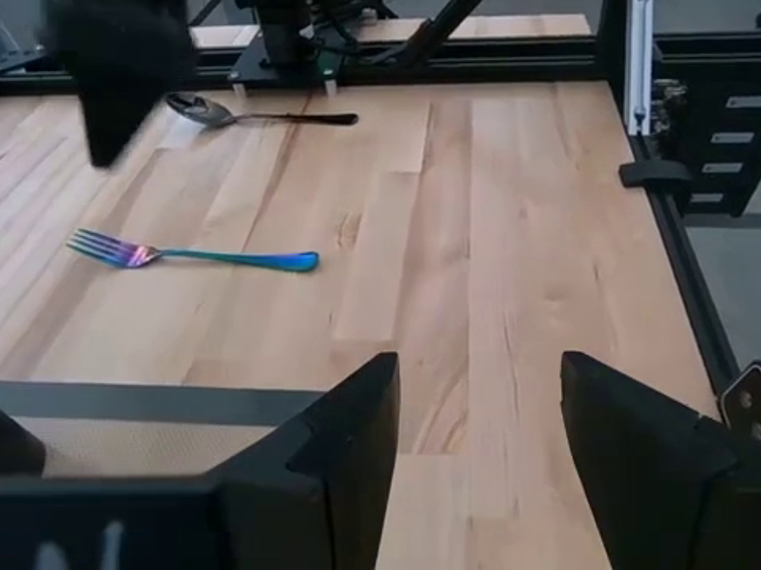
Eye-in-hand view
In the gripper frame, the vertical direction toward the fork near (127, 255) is down.
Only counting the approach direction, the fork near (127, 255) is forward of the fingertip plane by 0.299 m.
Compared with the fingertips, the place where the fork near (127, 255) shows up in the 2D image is higher.
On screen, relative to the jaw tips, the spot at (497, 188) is higher.
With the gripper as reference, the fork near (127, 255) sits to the left.
